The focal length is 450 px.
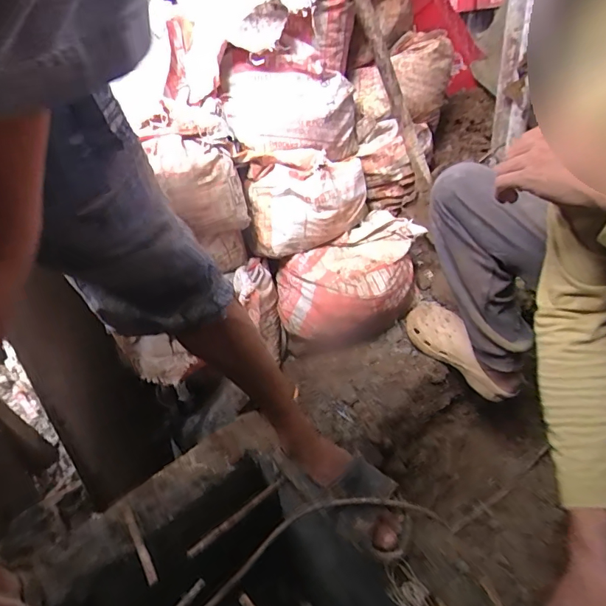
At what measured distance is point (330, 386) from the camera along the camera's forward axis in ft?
2.979

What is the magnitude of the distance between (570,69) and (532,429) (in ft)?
3.151

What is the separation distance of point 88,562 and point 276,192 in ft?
2.401

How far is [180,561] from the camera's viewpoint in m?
0.682

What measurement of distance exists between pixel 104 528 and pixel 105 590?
8.5 centimetres

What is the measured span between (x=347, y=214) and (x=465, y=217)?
1.151 ft

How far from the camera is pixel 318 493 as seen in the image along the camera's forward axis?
65.3cm

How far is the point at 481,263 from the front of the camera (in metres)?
0.746

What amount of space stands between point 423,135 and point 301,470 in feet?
2.861

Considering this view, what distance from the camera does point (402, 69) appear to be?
1061mm

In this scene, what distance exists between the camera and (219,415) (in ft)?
2.928

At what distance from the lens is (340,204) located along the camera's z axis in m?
0.979

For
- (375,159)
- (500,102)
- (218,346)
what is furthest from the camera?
(500,102)

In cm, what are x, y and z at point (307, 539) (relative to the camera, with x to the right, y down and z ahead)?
(0.8, 41.2, 78.1)

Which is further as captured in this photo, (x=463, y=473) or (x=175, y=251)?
(x=463, y=473)

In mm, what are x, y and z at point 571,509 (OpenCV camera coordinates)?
(270, 207, 450)

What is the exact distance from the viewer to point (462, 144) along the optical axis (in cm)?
135.6

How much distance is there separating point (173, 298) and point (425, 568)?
1.543 ft

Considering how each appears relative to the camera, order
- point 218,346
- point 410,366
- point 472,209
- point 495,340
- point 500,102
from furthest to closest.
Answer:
point 500,102
point 410,366
point 495,340
point 472,209
point 218,346

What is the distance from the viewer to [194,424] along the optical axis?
3.047ft

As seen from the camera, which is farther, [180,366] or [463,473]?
[463,473]

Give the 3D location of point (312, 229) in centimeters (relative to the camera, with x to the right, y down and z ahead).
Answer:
(2.2, -16.0, 97.6)

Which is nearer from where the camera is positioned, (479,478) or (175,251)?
(175,251)
